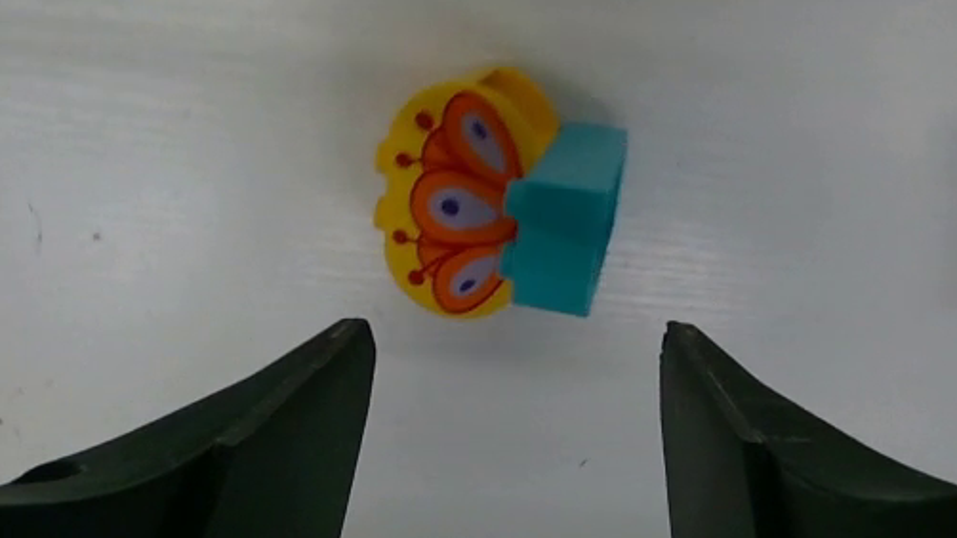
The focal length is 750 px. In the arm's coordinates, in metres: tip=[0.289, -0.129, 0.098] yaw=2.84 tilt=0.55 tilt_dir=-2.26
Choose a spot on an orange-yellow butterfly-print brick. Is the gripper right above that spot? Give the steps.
Orange-yellow butterfly-print brick: pixel (445, 203)
Spot straight below the gripper: (465, 253)
Gap right in the image ≈ -0.005 m
Gap up in the image ≈ 0.012 m
Image right, in the arm's axes = (cos(yaw), sin(yaw)) = (cos(2.84), sin(2.84)) = (-0.955, 0.297)
Image up, in the arm's axes = (-sin(yaw), cos(yaw)) = (-0.297, -0.955)
Move = gap right × image right + gap up × image up = -0.005 × (-0.955, 0.297) + 0.012 × (-0.297, -0.955) = (0.001, -0.013) m
Target = tip + move = (0.289, -0.129) + (0.001, -0.013) = (0.290, -0.142) m
Length of the move = √(0.001² + (-0.013)²) = 0.013 m
Lined up (within 0.02 m)? 0.013 < 0.02, so yes
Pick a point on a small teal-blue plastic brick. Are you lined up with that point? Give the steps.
Small teal-blue plastic brick: pixel (565, 216)
Spot straight below the gripper: (465, 253)
Gap right in the image ≈ 0.019 m
Gap up in the image ≈ 0.016 m
Image right, in the arm's axes = (cos(yaw), sin(yaw)) = (cos(2.84), sin(2.84)) = (-0.955, 0.297)
Image up, in the arm's axes = (-sin(yaw), cos(yaw)) = (-0.297, -0.955)
Move = gap right × image right + gap up × image up = 0.019 × (-0.955, 0.297) + 0.016 × (-0.297, -0.955) = (-0.023, -0.010) m
Target = tip + move = (0.289, -0.129) + (-0.023, -0.010) = (0.266, -0.139) m
Length of the move = √((-0.023)² + (-0.010)²) = 0.025 m
Lined up (within 0.02 m)? 0.025 ≥ 0.02, so no
